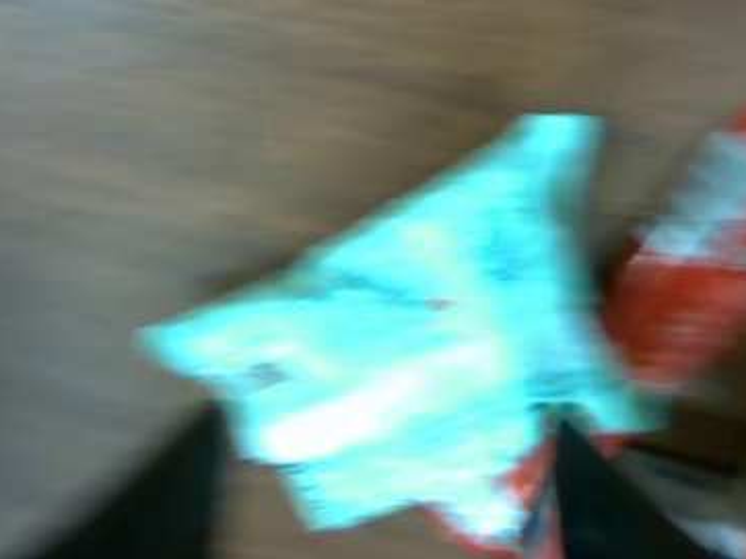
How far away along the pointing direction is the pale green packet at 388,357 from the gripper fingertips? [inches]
Roughly 2.5 inches.
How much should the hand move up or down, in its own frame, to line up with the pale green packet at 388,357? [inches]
Down: 1.5 inches.
